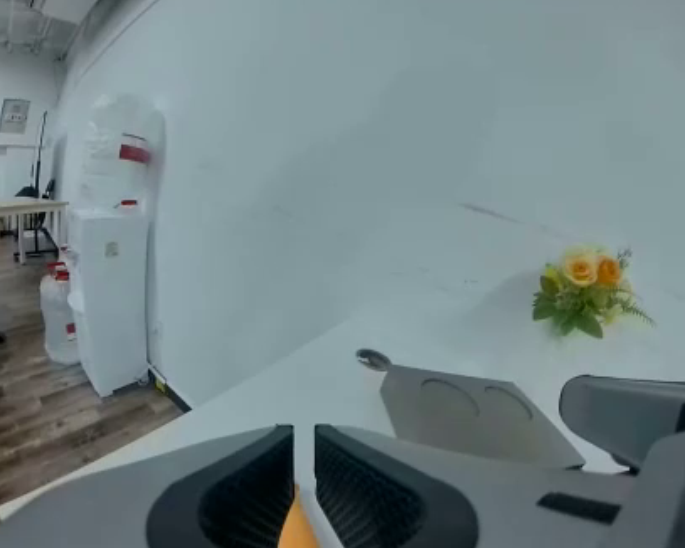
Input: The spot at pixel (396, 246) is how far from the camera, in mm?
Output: 498 mm
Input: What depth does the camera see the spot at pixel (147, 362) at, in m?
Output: 0.98 m
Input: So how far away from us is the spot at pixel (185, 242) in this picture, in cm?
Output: 77 cm
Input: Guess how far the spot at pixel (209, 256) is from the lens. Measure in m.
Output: 0.72 m
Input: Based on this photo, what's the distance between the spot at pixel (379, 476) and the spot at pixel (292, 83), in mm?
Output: 745 mm
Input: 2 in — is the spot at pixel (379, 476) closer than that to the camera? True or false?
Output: false
